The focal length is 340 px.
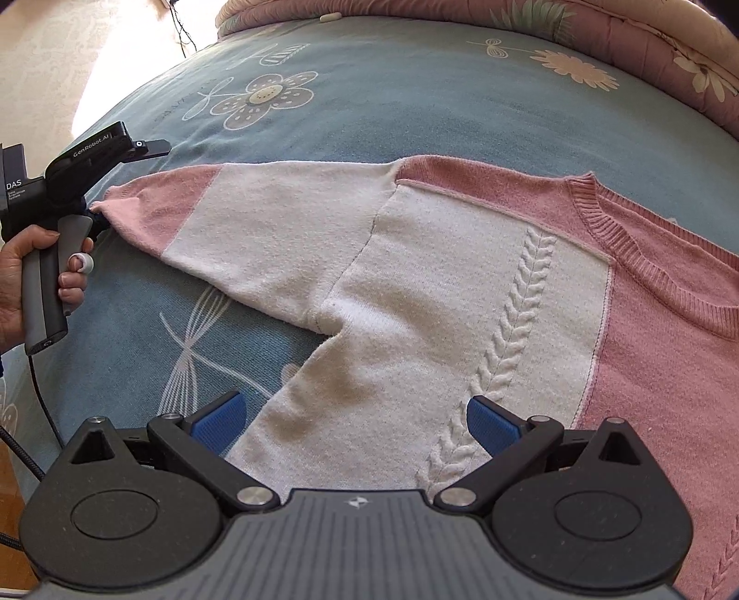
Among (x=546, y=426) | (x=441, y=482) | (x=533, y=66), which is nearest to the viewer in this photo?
(x=546, y=426)

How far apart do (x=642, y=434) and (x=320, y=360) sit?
7.56 inches

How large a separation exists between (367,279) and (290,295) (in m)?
0.051

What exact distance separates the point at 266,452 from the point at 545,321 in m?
0.176

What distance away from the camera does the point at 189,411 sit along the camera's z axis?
7.82 inches

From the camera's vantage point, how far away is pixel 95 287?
27.8cm

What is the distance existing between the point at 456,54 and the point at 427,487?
1.780 ft

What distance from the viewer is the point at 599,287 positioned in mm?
186

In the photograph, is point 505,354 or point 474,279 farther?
point 474,279

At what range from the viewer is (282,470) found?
0.552 feet

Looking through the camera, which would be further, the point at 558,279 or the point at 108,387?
the point at 108,387

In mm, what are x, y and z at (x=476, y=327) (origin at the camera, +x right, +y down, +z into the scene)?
(68, 6, 189)

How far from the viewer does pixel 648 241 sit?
192 mm

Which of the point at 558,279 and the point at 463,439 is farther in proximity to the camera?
the point at 558,279

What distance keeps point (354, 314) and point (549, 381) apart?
0.116 metres

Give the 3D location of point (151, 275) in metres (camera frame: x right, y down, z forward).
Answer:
(-0.179, -0.037, 0.262)

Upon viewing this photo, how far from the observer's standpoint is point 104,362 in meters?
0.232

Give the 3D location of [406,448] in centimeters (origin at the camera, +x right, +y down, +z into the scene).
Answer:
(2.5, 6.6, 16.5)

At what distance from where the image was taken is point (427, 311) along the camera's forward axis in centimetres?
19.8

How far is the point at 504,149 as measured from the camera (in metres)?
0.265

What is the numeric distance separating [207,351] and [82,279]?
0.479ft

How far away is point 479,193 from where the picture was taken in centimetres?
23.7

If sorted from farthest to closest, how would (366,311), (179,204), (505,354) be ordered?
(179,204)
(366,311)
(505,354)
